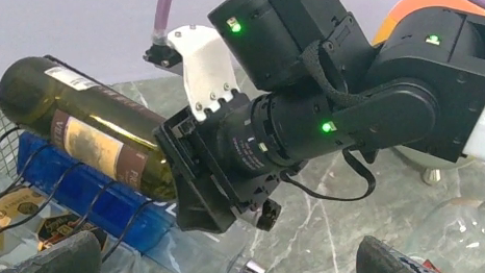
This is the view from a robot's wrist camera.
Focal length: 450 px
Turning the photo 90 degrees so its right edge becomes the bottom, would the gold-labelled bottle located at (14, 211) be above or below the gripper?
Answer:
above
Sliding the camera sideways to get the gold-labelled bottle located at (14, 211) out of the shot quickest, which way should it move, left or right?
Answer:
right
